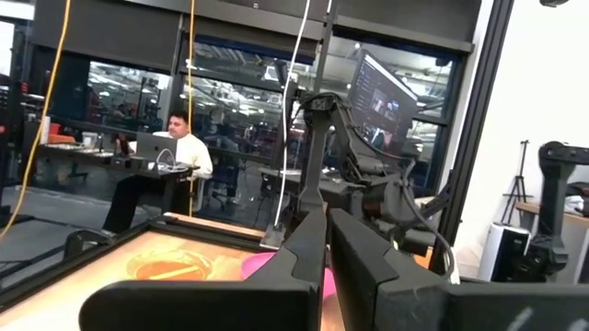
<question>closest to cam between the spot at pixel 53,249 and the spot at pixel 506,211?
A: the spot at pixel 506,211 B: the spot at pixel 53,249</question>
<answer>B</answer>
